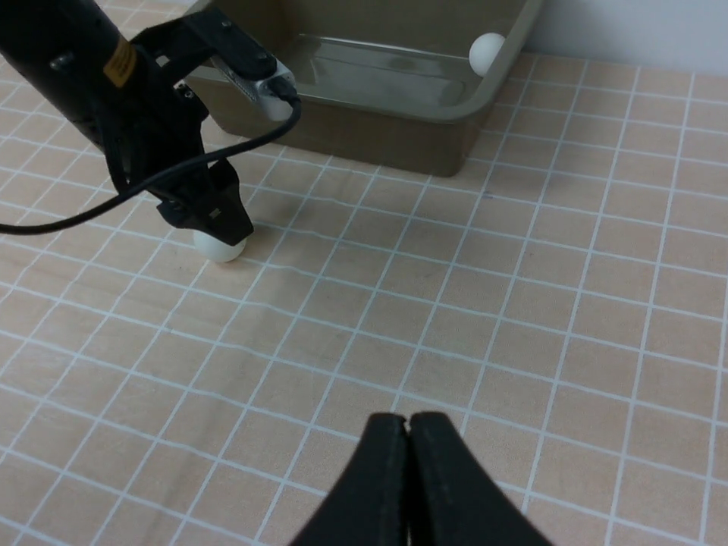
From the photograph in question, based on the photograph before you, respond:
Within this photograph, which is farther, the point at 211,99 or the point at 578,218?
the point at 211,99

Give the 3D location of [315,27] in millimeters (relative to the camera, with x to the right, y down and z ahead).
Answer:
(-52, -261, 740)

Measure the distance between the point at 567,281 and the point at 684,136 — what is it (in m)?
0.192

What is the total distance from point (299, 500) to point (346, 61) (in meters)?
0.471

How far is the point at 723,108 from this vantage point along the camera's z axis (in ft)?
1.945

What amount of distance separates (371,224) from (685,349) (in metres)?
0.251

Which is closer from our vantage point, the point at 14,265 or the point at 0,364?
the point at 0,364

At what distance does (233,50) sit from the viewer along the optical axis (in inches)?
16.81

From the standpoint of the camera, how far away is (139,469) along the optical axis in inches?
17.91

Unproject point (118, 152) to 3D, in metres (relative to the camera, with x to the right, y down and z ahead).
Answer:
(-0.143, -0.071, 0.409)

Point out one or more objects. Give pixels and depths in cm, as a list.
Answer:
- floor ball (218, 248): 53.5 cm

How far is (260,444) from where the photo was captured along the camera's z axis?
0.448m

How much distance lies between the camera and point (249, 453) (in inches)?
17.52

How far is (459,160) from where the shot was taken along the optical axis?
0.567 m

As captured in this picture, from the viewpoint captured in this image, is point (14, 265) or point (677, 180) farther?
point (14, 265)

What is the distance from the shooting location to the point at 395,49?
716 millimetres

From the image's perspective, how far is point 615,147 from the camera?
22.90 inches

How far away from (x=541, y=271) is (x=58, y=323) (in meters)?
0.380
